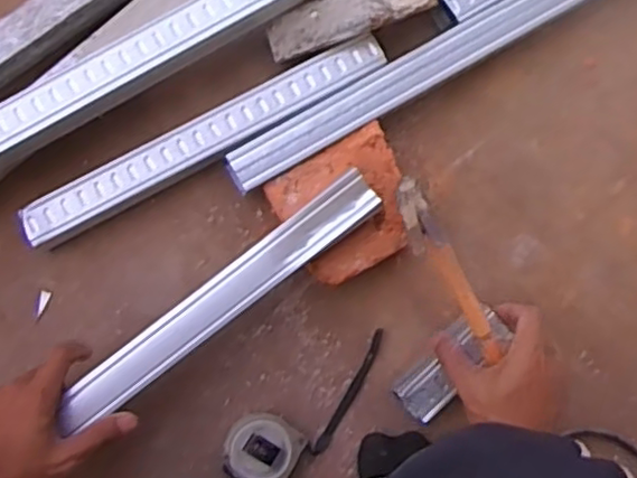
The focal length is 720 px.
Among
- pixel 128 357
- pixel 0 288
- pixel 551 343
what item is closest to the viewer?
pixel 128 357

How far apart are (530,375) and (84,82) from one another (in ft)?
1.35

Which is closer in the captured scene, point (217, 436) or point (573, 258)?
point (217, 436)

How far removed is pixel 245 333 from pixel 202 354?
0.04 metres

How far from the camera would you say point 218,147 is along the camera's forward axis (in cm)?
61.7

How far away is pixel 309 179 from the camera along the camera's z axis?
60.6 cm

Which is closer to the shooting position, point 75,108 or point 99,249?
point 75,108

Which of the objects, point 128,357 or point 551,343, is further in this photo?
point 551,343

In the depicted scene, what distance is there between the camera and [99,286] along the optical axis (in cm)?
61.6

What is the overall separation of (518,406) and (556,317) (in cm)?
16.6

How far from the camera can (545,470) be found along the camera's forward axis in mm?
268

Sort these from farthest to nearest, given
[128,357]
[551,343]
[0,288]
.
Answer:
[551,343]
[0,288]
[128,357]

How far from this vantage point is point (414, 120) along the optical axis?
68.5cm

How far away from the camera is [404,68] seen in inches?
25.16

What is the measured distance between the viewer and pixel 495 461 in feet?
0.88

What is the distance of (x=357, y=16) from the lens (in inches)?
24.44

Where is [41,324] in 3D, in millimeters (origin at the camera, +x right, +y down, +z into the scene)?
(-240, 74, 606)

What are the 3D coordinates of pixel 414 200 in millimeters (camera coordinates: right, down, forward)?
(70, -28, 530)

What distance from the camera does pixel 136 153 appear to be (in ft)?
1.98

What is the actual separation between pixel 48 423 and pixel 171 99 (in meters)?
0.30

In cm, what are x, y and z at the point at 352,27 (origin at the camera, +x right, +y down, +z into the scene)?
(2.8, -18.1, 62.3)

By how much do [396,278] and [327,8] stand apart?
24.5 centimetres

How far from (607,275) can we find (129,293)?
44.0 centimetres
